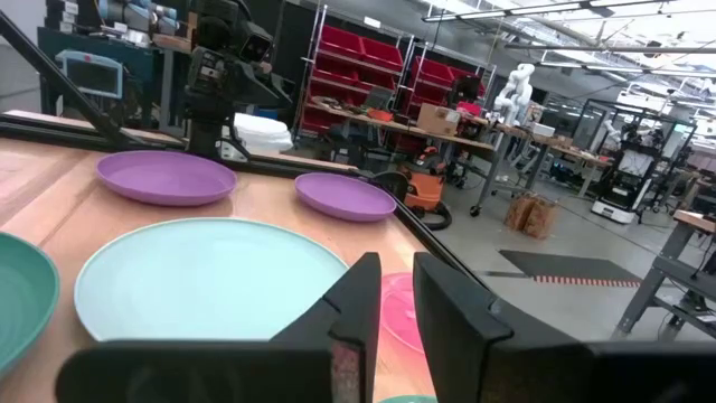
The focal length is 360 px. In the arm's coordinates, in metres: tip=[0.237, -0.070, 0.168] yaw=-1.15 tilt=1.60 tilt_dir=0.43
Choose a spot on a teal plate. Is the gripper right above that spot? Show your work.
Teal plate: pixel (197, 279)
Going straight down, the gripper lands: below the image
Error right in the image ≈ -0.133 m
Error up in the image ≈ 0.219 m
Image right, in the arm's axes = (cos(yaw), sin(yaw)) = (cos(-1.15), sin(-1.15)) = (0.408, -0.913)
Image up, in the arm's axes = (-sin(yaw), cos(yaw)) = (0.913, 0.408)
Move = error right × image right + error up × image up = -0.133 × (0.408, -0.913) + 0.219 × (0.913, 0.408) = (0.146, 0.211) m
New position = tip + move = (0.237, -0.070) + (0.146, 0.211) = (0.383, 0.141) m
Distance to move = √(0.146² + 0.211²) = 0.257 m
Lined up (within 0.02 m)? 0.257 ≥ 0.02, so no
